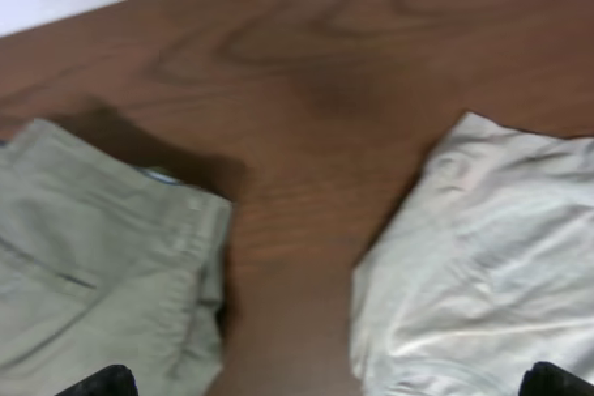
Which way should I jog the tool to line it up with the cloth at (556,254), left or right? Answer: Right
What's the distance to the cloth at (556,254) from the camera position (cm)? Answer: 42.7 cm
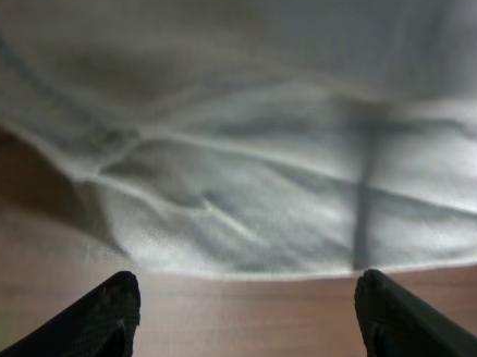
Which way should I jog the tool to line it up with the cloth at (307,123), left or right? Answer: Right
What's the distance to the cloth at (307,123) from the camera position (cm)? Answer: 8.6 cm
